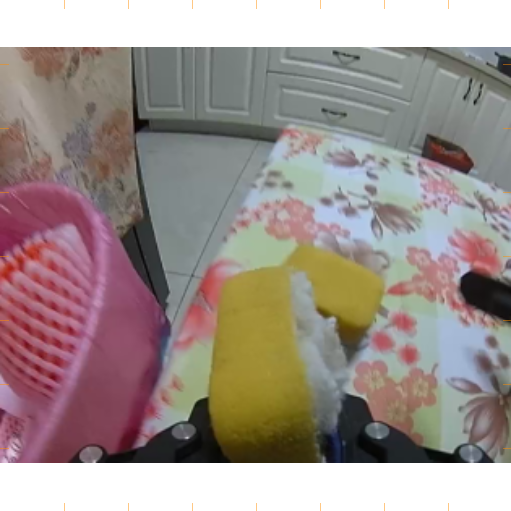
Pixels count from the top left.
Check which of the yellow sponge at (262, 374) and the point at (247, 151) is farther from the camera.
point at (247, 151)

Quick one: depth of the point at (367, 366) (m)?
0.184

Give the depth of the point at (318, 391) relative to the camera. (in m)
0.066

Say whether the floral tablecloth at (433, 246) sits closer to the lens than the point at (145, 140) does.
Yes

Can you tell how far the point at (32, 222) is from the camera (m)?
0.204

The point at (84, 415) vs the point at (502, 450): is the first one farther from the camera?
No

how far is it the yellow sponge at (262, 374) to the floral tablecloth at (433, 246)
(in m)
0.269

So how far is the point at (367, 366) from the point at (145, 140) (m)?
1.883

